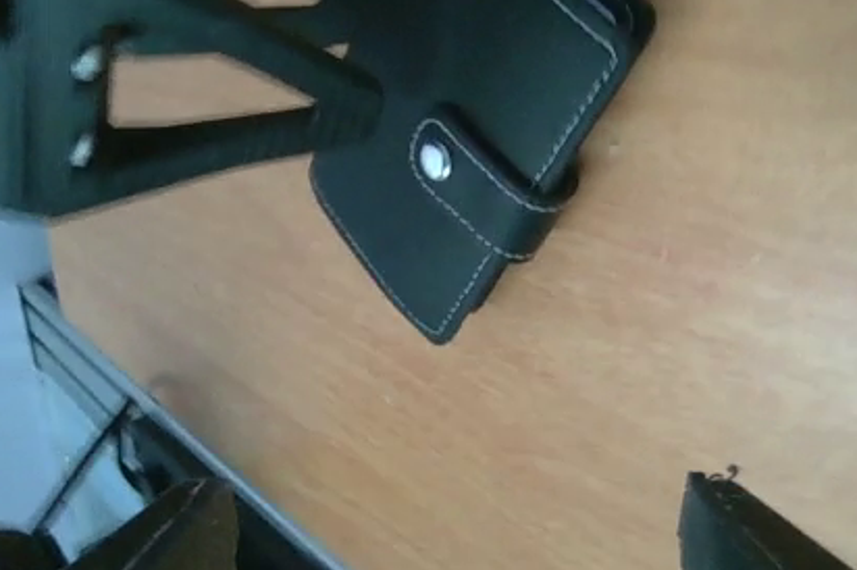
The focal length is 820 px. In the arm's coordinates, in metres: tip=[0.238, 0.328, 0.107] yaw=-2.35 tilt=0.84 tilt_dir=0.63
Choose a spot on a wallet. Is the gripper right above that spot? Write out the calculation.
Wallet: pixel (498, 38)
Going straight down, the gripper lands at: (825, 301)
Gap right in the image ≈ -0.071 m
Gap up in the image ≈ 0.045 m
Image right, in the arm's axes = (cos(yaw), sin(yaw)) = (cos(-2.35), sin(-2.35)) = (-0.703, -0.711)
Image up, in the arm's axes = (-sin(yaw), cos(yaw)) = (0.711, -0.703)
Move = gap right × image right + gap up × image up = -0.071 × (-0.703, -0.711) + 0.045 × (0.711, -0.703) = (0.082, 0.019) m
Goal = tip + move = (0.238, 0.328) + (0.082, 0.019) = (0.320, 0.347) m
Length of the move = √(0.082² + 0.019²) = 0.084 m
Lined up (within 0.02 m)? 0.084 ≥ 0.02, so no
